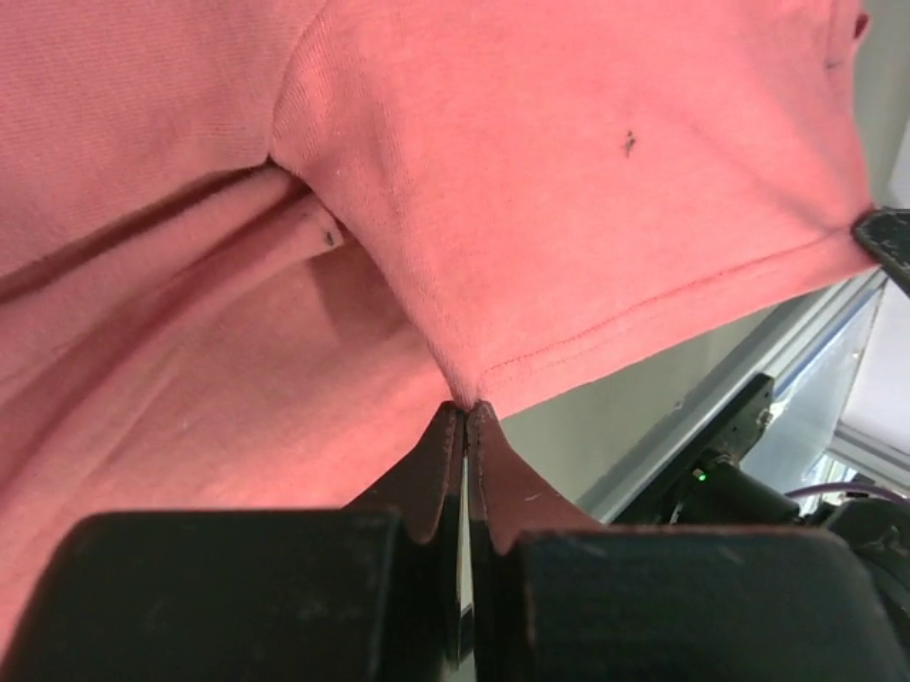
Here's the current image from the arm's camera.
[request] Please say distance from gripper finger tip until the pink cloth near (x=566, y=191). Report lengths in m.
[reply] Roughly 0.072 m.
